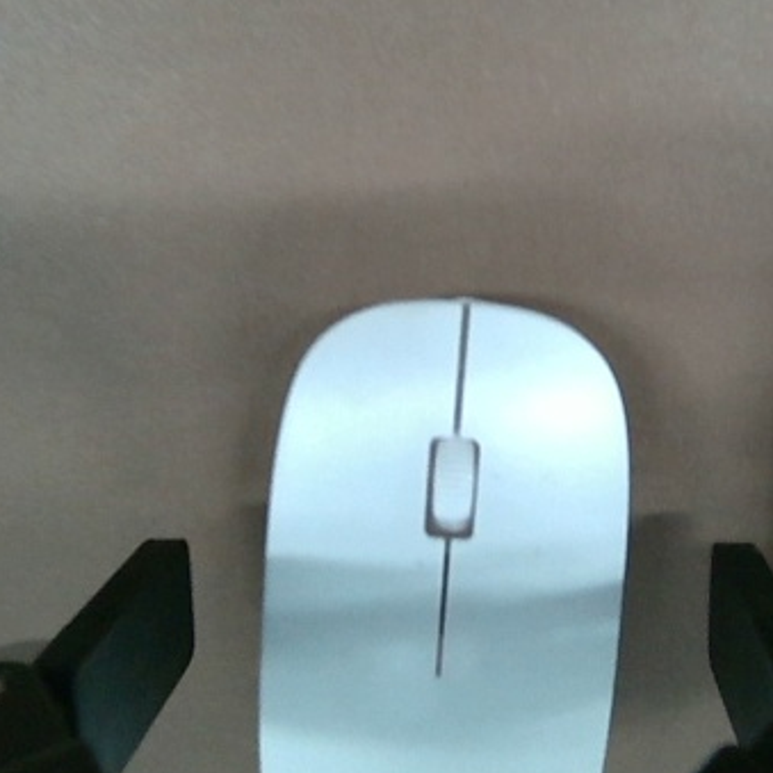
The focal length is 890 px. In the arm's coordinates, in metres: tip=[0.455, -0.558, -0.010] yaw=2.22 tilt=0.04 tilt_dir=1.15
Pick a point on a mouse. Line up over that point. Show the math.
Mouse: at (445, 562)
Where the gripper would land: (451, 594)
Error right in the picture ≈ 0.002 m
Error up in the picture ≈ 0.020 m
Picture right, in the arm's axes = (cos(yaw), sin(yaw)) = (cos(2.22), sin(2.22)) = (-0.605, 0.797)
Picture up, in the arm's axes = (-sin(yaw), cos(yaw)) = (-0.797, -0.605)
Move = error right × picture right + error up × picture up = 0.002 × (-0.605, 0.797) + 0.020 × (-0.797, -0.605) = (-0.017, -0.011) m
New position = tip + move = (0.455, -0.558) + (-0.017, -0.011) = (0.438, -0.569) m
Length of the move = √((-0.017)² + (-0.011)²) = 0.02025 m
Lined up before the move (within 0.02 m)? 0.02025 ≥ 0.02, so no
